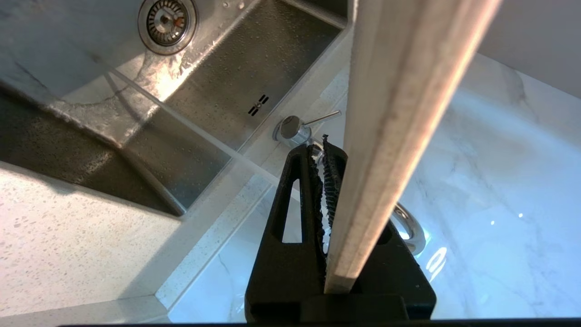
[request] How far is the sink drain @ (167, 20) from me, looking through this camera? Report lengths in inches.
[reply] around 19.7 in
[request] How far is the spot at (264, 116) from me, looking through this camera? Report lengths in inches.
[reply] around 22.3 in
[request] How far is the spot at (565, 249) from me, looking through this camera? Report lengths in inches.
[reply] around 19.9 in
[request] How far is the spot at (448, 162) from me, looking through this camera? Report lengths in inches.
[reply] around 22.9 in
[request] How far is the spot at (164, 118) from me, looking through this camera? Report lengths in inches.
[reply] around 22.8 in
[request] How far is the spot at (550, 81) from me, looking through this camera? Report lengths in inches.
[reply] around 23.6 in
